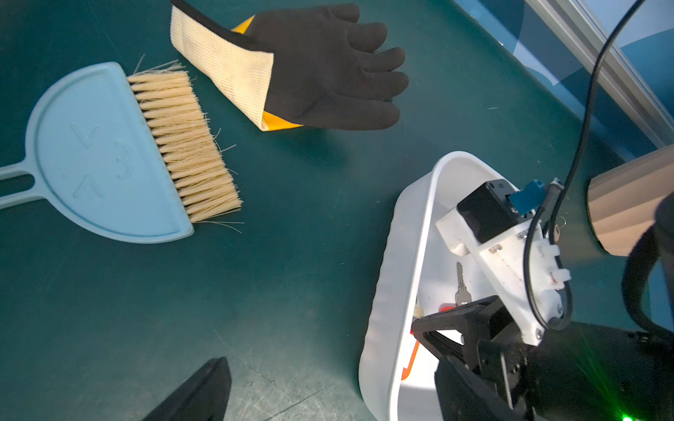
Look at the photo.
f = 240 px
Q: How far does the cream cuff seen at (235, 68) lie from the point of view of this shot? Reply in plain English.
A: It's roughly 17.6 centimetres from the lens.
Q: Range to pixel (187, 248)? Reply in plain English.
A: Its depth is about 17.0 centimetres.
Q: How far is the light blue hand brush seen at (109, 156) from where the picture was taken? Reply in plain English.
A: 15.4 centimetres.
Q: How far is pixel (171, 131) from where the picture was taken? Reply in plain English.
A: 17.0 centimetres from the camera.
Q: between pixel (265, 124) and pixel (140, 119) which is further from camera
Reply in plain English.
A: The more distant is pixel (265, 124).
